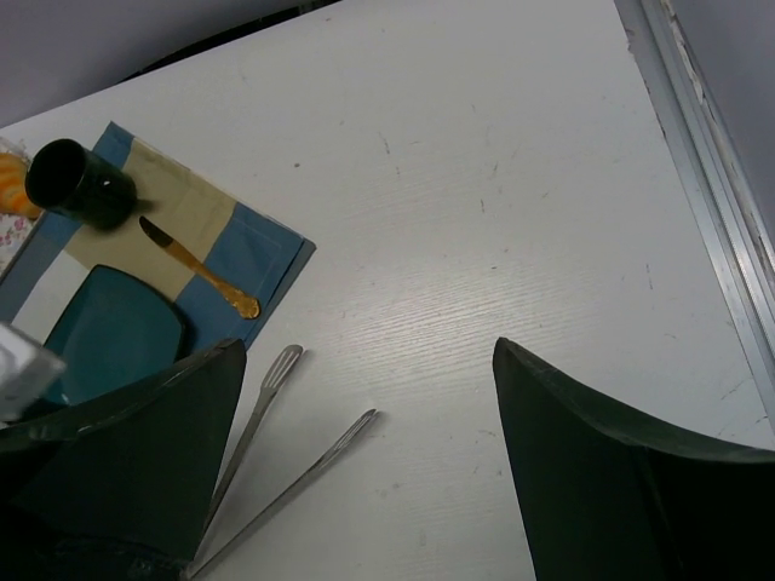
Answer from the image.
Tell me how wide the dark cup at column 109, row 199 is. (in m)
0.080m
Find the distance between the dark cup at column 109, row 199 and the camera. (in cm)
57.7cm
